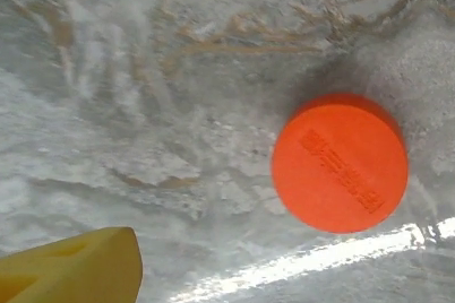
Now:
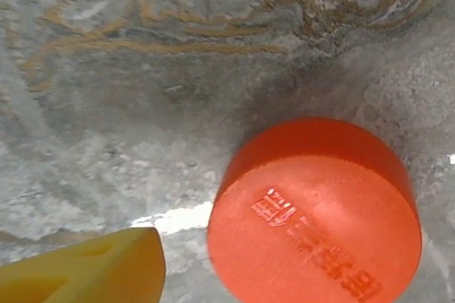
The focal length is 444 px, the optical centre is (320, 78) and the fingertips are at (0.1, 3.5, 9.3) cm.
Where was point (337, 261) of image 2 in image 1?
[354, 182]
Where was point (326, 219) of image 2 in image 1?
[347, 151]
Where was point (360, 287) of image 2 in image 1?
[369, 201]
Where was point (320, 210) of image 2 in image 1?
[343, 145]
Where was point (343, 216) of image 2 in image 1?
[358, 149]
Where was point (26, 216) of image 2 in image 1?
[150, 167]
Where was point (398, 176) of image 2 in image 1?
[392, 125]
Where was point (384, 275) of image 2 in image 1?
[384, 192]
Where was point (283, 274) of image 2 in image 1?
[319, 191]
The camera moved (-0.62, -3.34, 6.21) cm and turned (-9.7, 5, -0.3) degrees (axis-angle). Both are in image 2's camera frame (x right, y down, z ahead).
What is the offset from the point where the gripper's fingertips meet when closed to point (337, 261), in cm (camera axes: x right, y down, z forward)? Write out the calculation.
Same point in image 1: (354, 182)
Lens distortion: small
With the camera's turn undone = (354, 182) rotated by (9.7, -5, 0.3) degrees = (314, 105)
Parallax in y = 105 − 261 = -156 px
Pixels from centre = 105 − 78 = 27 px
Depth = (focal length × move down − pixels from centre × move ahead) ÷ parallax = (444 × (-3.34) − 27 × 6.21) ÷ (-156) = (-1482.96 − 167.67) ÷ (-156) = -1650.63 ÷ (-156) = 10.6 cm
Right of the camera = (x − centre x) × depth ÷ focal length = (337 − 320) × 10.6 ÷ 444 = 0.4 cm
Down from the camera = (y − centre y) × depth ÷ focal length = (261 − 78) × 10.6 ÷ 444 = 4.4 cm
Offset = (right, down, depth) − fingertips = (0.4, 4.4, 10.6) − (0.1, 3.5, 9.3) = (0.3, 0.9, 1.3) cm
Would closing now pinch that exact spot? maybe
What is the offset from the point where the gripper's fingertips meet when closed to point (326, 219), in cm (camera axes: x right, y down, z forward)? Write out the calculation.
Same point in image 1: (347, 151)
Lens distortion: small
With the camera's turn undone = (347, 151) rotated by (9.7, -5, 0.3) degrees = (308, 75)
Parallax in y = 75 − 219 = -144 px
Pixels from centre = 75 − 78 = -3 px
Depth = (focal length × move down − pixels from centre × move ahead) ÷ parallax = (444 × (-3.34) − (-3) × 6.21) ÷ (-144) = (-1482.96 − (-18.63)) ÷ (-144) = -1464.33 ÷ (-144) = 10.2 cm
Right of the camera = (x − centre x) × depth ÷ focal length = (326 − 320) × 10.2 ÷ 444 = 0.1 cm
Down from the camera = (y − centre y) × depth ÷ focal length = (219 − 78) × 10.2 ÷ 444 = 3.2 cm
Offset = (right, down, depth) − fingertips = (0.1, 3.2, 10.2) − (0.1, 3.5, 9.3) = (0.0, -0.3, 0.9) cm
Would closing now pinch that exact spot? maybe
